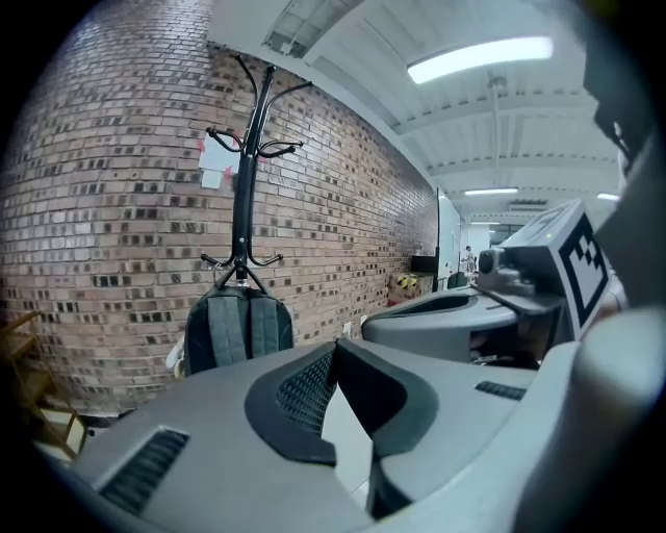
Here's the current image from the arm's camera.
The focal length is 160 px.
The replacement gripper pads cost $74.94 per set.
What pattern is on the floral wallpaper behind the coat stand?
There is no floral wallpaper behind the coat stand; the wall there is bare brick with some paper stuck on it.

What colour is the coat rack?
The coat rack is black.

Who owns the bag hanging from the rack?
The photo can't tell us who owns that bag.

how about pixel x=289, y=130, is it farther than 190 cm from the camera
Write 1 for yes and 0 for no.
0

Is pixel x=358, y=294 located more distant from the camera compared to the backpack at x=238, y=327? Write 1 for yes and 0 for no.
1

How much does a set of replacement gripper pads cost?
A set of replacement gripper pads costs $74.94.

